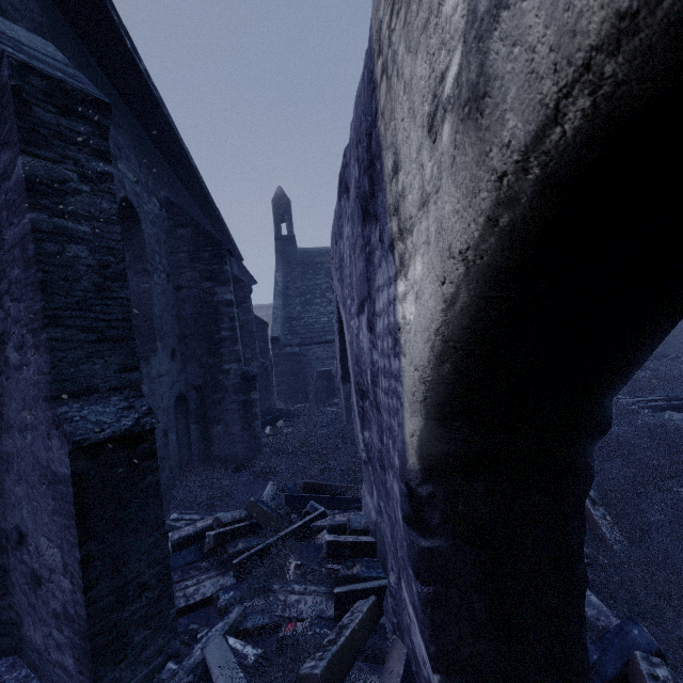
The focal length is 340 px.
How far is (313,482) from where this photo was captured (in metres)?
5.30

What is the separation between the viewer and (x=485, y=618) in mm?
1574

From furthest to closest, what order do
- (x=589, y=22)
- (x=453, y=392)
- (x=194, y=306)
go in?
(x=194, y=306)
(x=453, y=392)
(x=589, y=22)

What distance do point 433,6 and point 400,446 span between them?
1.61 meters

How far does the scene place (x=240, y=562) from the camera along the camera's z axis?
3.81 meters

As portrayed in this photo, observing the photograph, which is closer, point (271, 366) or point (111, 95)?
point (111, 95)

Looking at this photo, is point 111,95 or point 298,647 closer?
point 298,647

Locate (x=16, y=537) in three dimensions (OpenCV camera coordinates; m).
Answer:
(-2.88, 1.74, 3.03)

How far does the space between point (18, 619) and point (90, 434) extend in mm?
2350

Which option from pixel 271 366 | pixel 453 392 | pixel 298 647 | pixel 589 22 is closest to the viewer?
pixel 589 22

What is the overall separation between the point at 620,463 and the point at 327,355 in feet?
39.7

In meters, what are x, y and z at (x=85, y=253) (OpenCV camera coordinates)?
(-2.09, -0.72, 2.79)

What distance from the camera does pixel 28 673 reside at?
3057mm

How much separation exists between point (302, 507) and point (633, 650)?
353 cm

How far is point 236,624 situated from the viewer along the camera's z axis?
10.5ft

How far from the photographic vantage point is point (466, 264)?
2.85ft

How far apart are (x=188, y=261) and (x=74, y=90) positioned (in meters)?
4.89

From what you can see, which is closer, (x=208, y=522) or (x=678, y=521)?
(x=678, y=521)

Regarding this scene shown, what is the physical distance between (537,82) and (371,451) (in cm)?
351

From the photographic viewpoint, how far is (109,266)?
9.61 ft

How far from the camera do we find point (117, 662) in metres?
2.50

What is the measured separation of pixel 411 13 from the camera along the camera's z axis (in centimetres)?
101

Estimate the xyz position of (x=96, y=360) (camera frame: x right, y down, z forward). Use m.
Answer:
(-1.98, 0.15, 2.76)
